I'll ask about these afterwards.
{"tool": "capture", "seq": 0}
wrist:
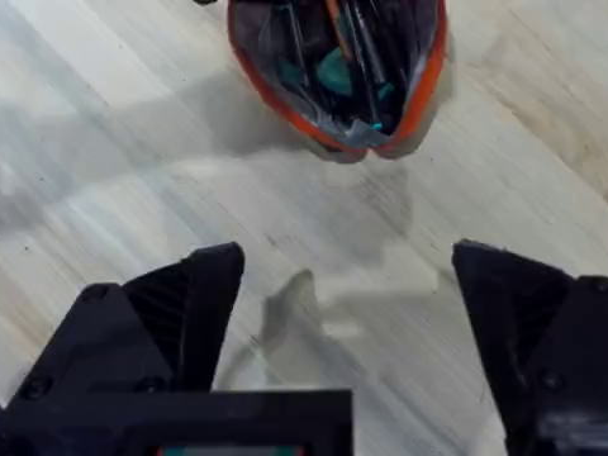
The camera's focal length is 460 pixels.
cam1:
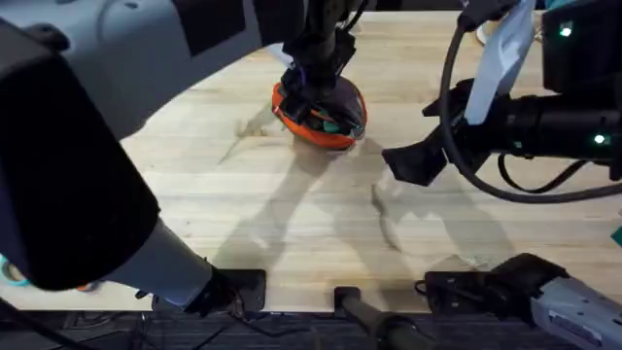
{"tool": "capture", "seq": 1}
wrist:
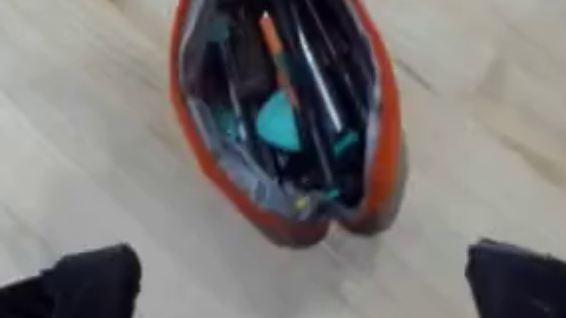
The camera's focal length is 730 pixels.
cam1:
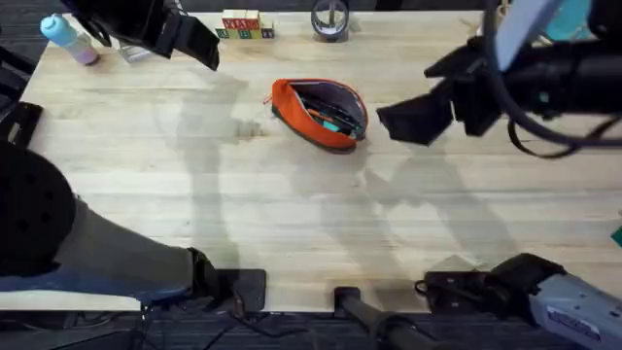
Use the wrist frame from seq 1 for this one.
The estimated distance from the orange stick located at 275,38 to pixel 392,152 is 11.1 centimetres.
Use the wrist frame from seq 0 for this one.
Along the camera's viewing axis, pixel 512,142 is 36.0 centimetres out.
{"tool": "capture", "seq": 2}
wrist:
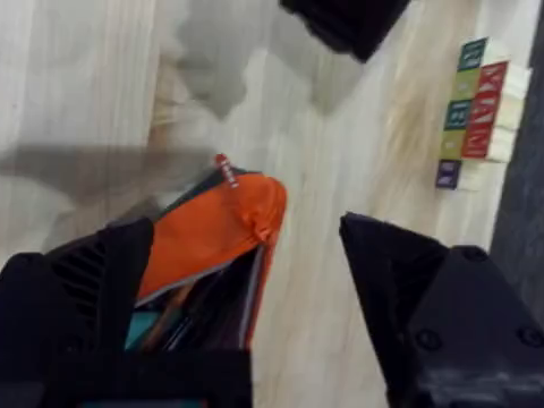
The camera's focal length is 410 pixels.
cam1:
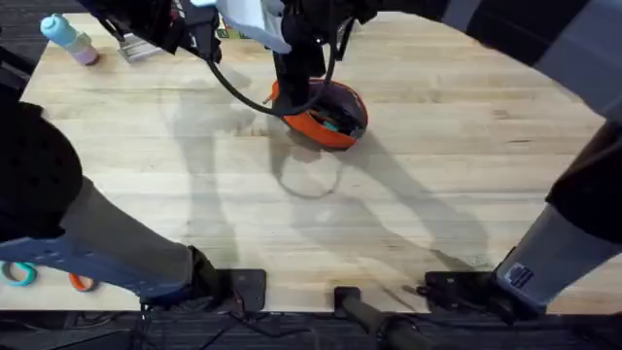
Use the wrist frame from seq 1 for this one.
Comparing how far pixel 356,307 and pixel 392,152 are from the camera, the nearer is pixel 392,152.
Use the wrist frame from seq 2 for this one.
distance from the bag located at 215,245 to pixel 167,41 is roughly 17.1 centimetres
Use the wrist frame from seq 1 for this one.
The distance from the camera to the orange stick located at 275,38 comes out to 42.4 centimetres.
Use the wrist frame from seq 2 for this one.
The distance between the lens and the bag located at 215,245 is 26.9 centimetres.
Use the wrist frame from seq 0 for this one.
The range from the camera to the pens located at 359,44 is 34.3 centimetres.
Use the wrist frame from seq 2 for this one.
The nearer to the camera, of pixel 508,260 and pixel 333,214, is pixel 333,214.
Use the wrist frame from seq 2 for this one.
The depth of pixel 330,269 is 41.5 centimetres.
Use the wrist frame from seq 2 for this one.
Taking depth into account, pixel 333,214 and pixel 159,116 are 18.9 centimetres apart.
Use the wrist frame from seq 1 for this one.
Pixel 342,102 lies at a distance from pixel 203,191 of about 10.1 centimetres.
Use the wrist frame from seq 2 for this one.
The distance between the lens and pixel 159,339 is 31.1 centimetres.
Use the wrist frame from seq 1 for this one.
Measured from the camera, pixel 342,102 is 41.7 centimetres away.
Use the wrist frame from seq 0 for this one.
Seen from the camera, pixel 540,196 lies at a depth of 35.4 centimetres.
